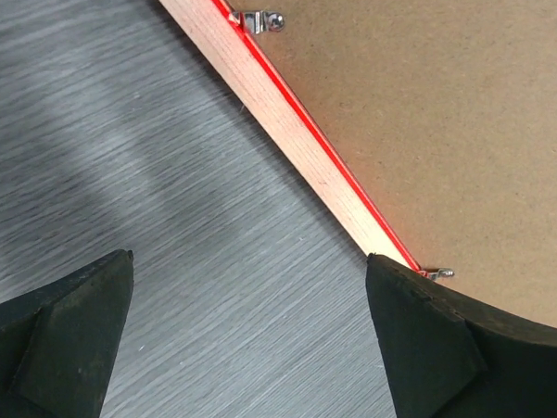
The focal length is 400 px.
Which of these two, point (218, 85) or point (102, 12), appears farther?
point (218, 85)

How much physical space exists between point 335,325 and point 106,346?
5.74 inches

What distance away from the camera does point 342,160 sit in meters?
0.197

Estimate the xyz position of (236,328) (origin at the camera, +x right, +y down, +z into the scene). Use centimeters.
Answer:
(-2.1, 6.0, 19.9)

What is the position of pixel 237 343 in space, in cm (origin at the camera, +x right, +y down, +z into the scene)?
(-2.1, 6.8, 20.2)

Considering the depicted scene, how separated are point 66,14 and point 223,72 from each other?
60mm

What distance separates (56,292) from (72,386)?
0.078 ft

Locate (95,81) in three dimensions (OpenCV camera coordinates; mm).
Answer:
(-68, -48, 145)

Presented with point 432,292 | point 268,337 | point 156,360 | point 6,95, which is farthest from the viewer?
point 268,337

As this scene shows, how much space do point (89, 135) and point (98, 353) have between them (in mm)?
81

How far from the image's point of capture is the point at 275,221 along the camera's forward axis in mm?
198

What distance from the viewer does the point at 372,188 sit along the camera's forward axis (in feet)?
0.671

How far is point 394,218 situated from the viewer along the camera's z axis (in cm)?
21.3

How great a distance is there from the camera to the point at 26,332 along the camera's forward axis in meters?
0.076

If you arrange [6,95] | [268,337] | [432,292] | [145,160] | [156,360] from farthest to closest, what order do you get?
[268,337]
[156,360]
[145,160]
[6,95]
[432,292]

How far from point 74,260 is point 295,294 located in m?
0.111

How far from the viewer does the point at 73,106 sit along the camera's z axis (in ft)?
0.469

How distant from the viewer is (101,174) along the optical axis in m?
0.153

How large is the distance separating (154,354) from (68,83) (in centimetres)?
12.0

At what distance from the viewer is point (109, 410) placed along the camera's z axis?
174mm

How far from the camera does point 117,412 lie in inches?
6.93

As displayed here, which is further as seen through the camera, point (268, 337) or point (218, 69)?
point (268, 337)

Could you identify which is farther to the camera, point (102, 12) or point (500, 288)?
point (500, 288)
